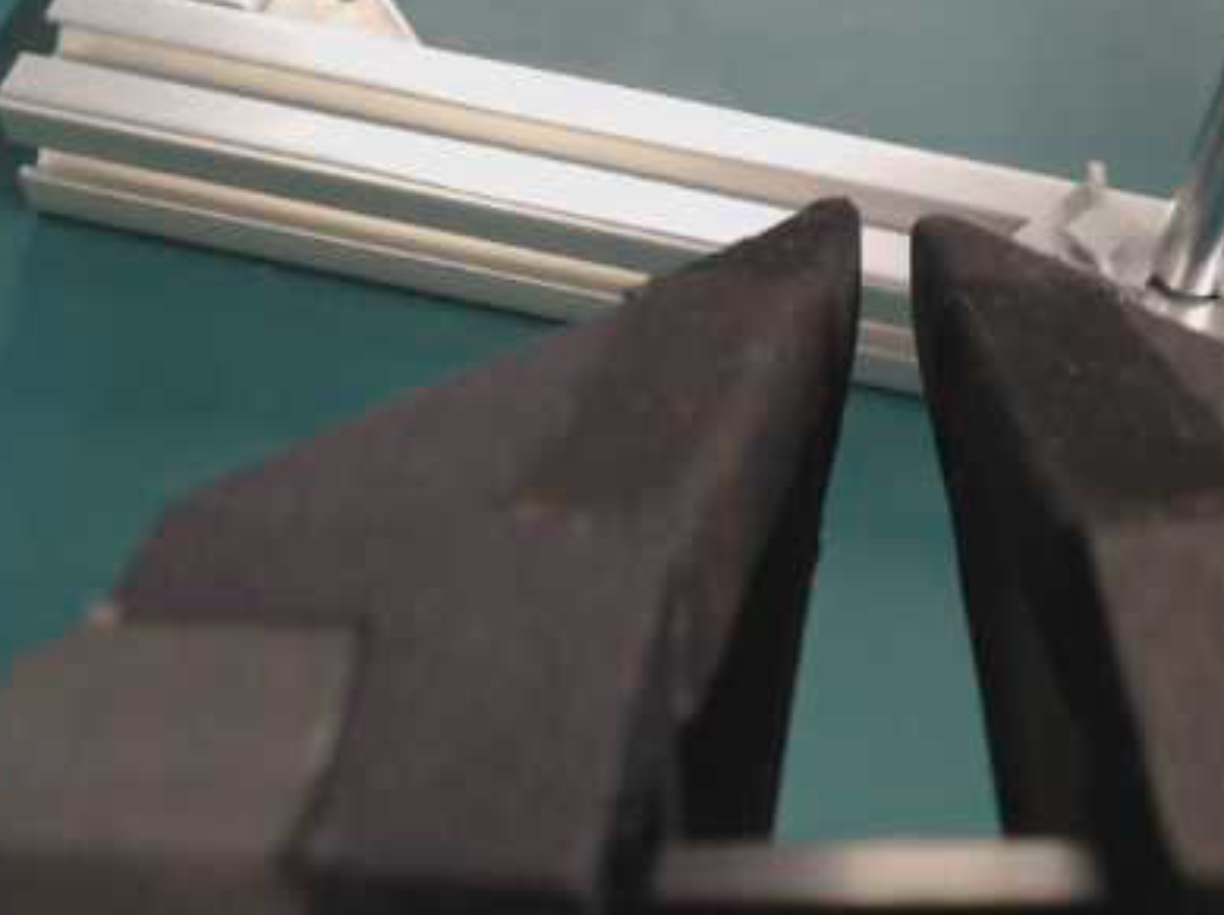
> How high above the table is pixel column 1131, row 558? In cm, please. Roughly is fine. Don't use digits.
Twenty-three centimetres
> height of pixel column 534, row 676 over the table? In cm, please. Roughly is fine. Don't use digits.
Twenty-three centimetres
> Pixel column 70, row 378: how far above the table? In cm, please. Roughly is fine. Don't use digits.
Zero centimetres
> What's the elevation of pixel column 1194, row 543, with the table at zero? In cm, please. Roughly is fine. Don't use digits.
Twenty-three centimetres
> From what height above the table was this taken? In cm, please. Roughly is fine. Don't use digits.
Twenty-nine centimetres
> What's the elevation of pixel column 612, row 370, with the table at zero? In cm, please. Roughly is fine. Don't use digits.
Twenty-two centimetres
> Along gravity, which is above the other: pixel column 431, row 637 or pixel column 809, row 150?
Pixel column 431, row 637
